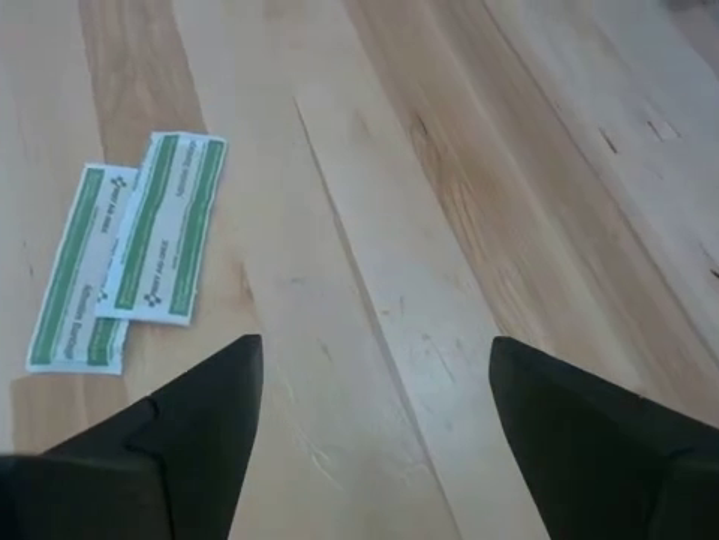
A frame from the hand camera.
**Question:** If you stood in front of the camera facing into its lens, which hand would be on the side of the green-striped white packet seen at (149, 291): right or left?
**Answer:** Right

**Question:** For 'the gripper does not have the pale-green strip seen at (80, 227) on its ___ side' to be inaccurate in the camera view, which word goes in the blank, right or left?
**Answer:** Left

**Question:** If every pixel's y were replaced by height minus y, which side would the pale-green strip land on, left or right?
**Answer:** Left

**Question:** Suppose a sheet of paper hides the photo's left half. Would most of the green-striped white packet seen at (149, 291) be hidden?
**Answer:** Yes

